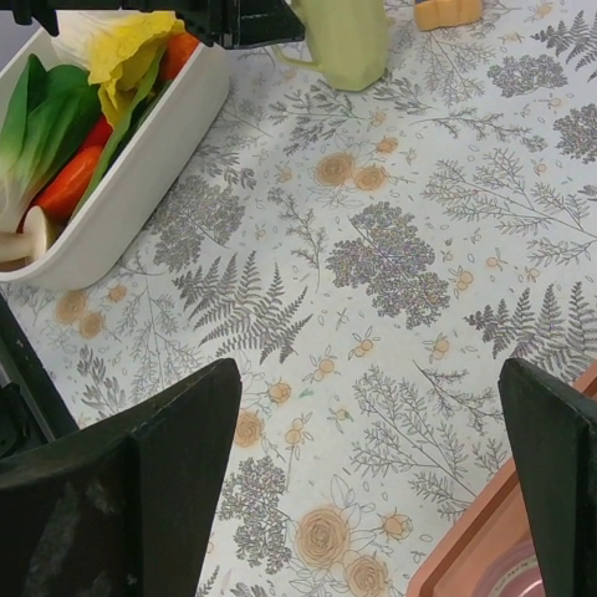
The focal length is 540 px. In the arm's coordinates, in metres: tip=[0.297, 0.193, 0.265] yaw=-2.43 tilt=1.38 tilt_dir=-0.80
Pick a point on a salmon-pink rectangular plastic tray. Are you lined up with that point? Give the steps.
Salmon-pink rectangular plastic tray: at (489, 529)
Going straight down, the gripper lands at: (475, 501)
Offset right in the image ≈ 0.009 m
Offset up in the image ≈ -0.019 m
Image right, in the arm's axes = (cos(yaw), sin(yaw)) = (cos(-2.43), sin(-2.43)) = (-0.757, -0.653)
Image up, in the arm's axes = (-sin(yaw), cos(yaw)) = (0.653, -0.757)
Move = offset right × image right + offset up × image up = 0.009 × (-0.757, -0.653) + (-0.019) × (0.653, -0.757) = (-0.019, 0.009) m
Goal = tip + move = (0.297, 0.193) + (-0.019, 0.009) = (0.278, 0.202) m
Length of the move = √((-0.019)² + 0.009²) = 0.021 m
Lined up (within 0.02 m)? 0.021 ≥ 0.02, so no
